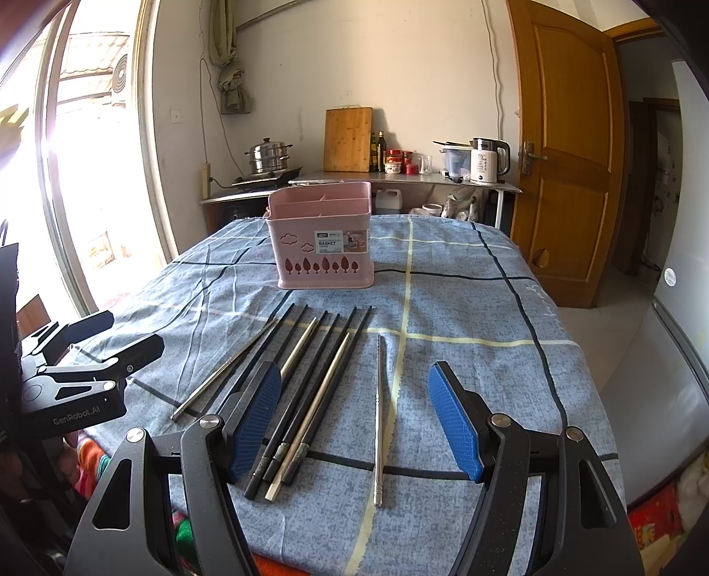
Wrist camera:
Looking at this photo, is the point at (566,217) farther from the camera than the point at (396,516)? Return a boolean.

true

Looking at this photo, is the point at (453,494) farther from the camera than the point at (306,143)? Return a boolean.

false

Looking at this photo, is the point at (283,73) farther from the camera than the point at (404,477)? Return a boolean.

true

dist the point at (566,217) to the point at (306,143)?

173.3 centimetres

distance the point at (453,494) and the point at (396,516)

4.3 centimetres

